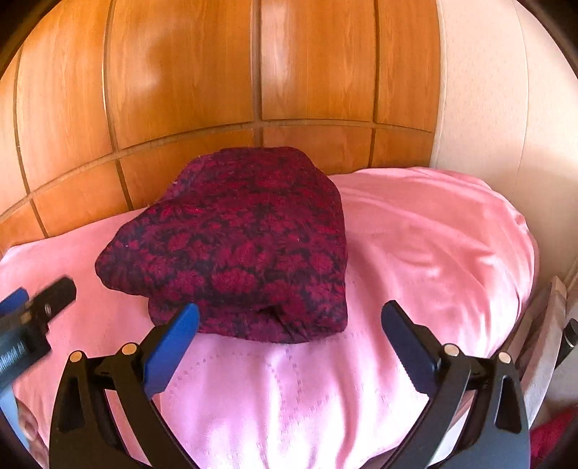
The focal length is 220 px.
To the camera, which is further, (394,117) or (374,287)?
(394,117)

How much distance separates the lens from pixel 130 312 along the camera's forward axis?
21.6 centimetres

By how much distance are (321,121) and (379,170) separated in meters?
0.22

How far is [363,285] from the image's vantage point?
25.0 centimetres

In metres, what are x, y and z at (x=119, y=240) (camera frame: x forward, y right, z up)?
(0.145, -0.137, 0.000)

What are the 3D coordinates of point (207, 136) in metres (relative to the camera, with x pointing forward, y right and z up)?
(0.483, -0.197, 0.257)

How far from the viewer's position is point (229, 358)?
18.1cm

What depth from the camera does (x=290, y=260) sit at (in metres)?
0.16

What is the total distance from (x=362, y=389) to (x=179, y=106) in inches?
24.05

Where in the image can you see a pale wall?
(488, 90)

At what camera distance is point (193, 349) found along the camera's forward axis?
18.4 cm

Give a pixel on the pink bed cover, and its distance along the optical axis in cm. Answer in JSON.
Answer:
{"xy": [415, 253], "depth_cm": 29.4}

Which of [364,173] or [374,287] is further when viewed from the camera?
[364,173]

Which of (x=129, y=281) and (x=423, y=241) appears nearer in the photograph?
(x=129, y=281)

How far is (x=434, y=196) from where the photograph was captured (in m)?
0.45

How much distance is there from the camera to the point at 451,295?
0.22 meters

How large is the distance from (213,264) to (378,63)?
0.76 metres

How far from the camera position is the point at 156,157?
46.1 cm

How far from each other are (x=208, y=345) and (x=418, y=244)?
323mm
